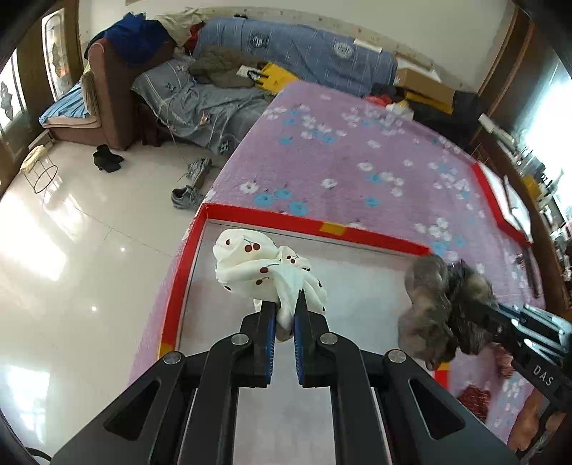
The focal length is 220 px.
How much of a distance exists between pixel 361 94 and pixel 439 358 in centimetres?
154.4

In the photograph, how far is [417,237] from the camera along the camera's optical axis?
274mm

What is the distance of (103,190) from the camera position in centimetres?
109.4

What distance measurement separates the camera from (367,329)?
0.620 ft

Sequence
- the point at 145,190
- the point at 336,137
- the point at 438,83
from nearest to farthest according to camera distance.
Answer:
the point at 336,137, the point at 438,83, the point at 145,190

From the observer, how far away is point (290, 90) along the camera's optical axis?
431 millimetres

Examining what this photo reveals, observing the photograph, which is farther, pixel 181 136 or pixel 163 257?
pixel 181 136

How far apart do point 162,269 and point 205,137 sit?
2.520ft

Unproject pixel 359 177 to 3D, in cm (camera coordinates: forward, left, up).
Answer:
(31.0, -11.2, 9.3)

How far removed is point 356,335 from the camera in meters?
0.18

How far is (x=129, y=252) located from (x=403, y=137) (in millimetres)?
1253

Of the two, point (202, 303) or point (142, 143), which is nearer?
point (202, 303)

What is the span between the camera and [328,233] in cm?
21.7

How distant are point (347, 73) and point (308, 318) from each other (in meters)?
1.56

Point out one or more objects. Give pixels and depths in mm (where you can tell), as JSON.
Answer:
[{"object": "red-rimmed tray", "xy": [307, 226], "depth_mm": 211}, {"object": "floor", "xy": [89, 268]}]

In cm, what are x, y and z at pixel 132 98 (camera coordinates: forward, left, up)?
(99.9, 104.6, 96.0)

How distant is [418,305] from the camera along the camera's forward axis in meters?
0.13

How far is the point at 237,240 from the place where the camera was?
112 mm
